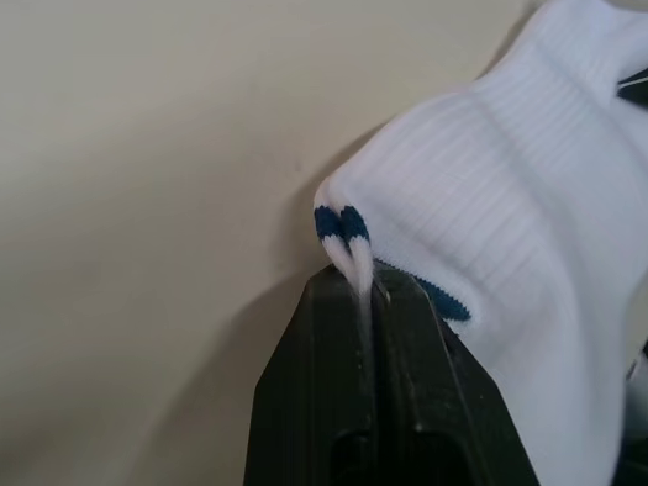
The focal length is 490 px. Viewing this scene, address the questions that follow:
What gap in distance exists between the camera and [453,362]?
68 mm

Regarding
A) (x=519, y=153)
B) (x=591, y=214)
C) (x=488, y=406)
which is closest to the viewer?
(x=488, y=406)

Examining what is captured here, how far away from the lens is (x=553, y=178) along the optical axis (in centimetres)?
14.1

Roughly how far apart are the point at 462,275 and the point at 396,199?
21mm

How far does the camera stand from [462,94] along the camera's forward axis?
0.438 feet

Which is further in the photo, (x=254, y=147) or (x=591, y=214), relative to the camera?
(x=591, y=214)

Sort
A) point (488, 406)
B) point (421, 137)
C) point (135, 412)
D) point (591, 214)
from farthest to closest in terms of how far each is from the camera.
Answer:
point (591, 214) > point (421, 137) > point (135, 412) > point (488, 406)

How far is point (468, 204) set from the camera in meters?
0.105

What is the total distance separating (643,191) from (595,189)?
0.028 meters

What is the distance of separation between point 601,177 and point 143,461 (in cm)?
15.8

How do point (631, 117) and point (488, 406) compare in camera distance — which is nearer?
point (488, 406)

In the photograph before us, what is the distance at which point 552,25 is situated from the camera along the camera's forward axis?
162 millimetres

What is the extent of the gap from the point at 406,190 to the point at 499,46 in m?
0.098

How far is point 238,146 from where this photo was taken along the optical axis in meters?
0.102

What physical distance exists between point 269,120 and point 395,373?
65 mm

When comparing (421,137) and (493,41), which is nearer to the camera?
(421,137)

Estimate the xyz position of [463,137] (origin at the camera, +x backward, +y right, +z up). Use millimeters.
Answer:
(-112, 32, 24)

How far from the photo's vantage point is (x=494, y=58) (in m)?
0.162

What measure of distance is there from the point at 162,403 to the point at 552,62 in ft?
0.511

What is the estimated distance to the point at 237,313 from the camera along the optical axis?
0.096 metres

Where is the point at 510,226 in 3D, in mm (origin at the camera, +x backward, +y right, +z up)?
(-109, 41, 4)

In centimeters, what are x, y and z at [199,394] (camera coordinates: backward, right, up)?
(-9.0, -2.3, -2.8)

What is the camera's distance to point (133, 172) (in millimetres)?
93
